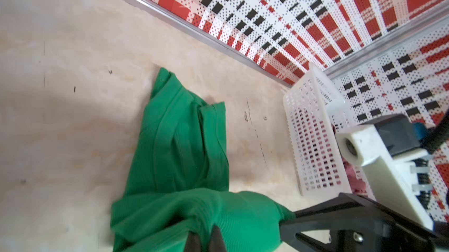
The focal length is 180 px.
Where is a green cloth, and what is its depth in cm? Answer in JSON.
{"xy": [178, 164], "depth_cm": 22.9}
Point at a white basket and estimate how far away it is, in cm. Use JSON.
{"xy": [313, 100], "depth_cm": 42.4}
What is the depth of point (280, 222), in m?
0.177
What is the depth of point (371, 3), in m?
0.421
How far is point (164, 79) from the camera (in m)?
0.258
